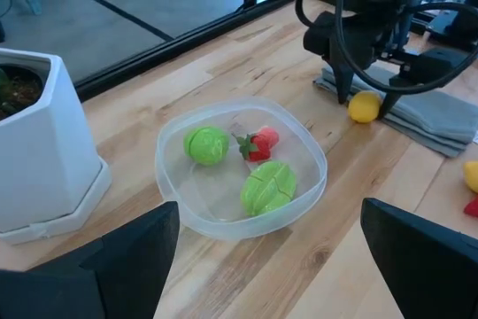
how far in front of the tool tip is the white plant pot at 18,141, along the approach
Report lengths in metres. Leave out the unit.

0.109

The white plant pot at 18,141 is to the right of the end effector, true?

no

